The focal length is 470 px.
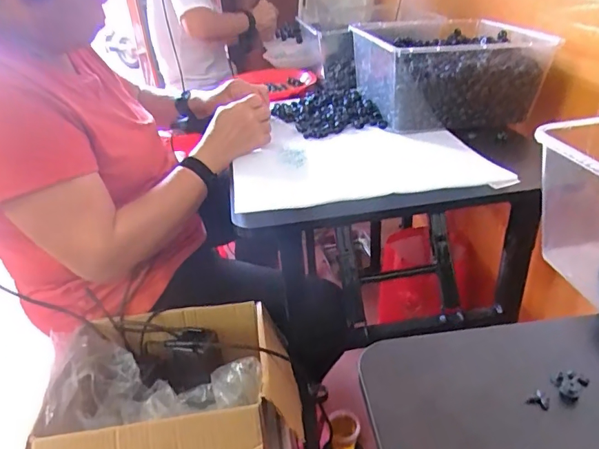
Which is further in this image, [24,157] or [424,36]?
[424,36]

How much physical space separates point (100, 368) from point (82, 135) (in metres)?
0.33

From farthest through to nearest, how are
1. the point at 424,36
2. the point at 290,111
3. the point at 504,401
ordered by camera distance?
the point at 424,36 > the point at 290,111 > the point at 504,401

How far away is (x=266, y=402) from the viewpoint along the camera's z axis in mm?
569

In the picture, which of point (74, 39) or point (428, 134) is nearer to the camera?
point (74, 39)

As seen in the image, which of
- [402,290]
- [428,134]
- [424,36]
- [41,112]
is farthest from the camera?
[402,290]

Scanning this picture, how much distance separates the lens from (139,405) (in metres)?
0.67

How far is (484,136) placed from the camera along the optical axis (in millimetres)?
824

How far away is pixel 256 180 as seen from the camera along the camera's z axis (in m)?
0.74

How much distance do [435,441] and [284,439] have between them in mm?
298

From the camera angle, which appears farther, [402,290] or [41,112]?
[402,290]

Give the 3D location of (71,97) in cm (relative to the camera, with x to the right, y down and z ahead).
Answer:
(-33.5, -18.7, 68.4)

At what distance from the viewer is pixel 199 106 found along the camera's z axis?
1.01 meters

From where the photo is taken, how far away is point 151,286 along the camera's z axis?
2.562 ft

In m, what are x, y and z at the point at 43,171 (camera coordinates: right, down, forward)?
(-0.387, -0.080, 0.707)

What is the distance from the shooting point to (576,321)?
42.6 cm

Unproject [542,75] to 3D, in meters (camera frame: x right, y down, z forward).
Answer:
(0.421, -0.259, 0.823)

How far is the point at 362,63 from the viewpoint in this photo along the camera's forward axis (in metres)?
1.06

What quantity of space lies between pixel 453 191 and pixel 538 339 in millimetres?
272

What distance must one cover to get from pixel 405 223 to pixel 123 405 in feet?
3.43

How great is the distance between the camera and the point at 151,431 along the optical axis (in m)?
0.55

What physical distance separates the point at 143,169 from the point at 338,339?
449 millimetres

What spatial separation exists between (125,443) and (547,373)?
0.45 m
